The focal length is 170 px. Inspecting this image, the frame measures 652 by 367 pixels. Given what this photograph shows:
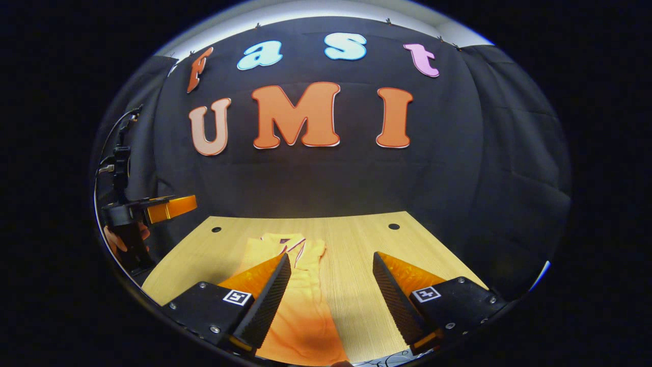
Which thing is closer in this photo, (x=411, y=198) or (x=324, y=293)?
(x=324, y=293)

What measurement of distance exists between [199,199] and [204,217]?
125 millimetres

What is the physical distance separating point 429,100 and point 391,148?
34.9 centimetres

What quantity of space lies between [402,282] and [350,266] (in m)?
0.40

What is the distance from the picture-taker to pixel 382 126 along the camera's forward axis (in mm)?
603

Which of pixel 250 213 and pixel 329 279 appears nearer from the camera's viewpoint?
pixel 329 279

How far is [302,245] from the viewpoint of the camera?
0.54 m

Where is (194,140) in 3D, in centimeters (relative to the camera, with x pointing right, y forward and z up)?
(-66.2, 57.7, 26.5)

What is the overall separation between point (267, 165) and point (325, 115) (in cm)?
33.1

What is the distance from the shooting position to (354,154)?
2.137ft

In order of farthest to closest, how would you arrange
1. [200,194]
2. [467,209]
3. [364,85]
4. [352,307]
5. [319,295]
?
1. [200,194]
2. [467,209]
3. [364,85]
4. [319,295]
5. [352,307]

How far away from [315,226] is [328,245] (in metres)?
0.15

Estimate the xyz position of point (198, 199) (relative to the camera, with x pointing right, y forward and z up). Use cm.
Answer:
(-70.2, 68.7, -7.2)

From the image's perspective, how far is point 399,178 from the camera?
705mm

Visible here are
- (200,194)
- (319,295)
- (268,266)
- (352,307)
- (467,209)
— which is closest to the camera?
(268,266)

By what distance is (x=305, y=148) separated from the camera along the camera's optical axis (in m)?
0.63

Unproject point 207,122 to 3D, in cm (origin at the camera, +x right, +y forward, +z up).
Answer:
(-55.7, 54.8, 34.4)

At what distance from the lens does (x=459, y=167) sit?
65.3 centimetres

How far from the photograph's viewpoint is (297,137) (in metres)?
0.61

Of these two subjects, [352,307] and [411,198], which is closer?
[352,307]

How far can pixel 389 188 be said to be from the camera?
2.380 feet

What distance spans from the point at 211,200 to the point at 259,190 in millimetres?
315

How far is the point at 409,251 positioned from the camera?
46.8 cm
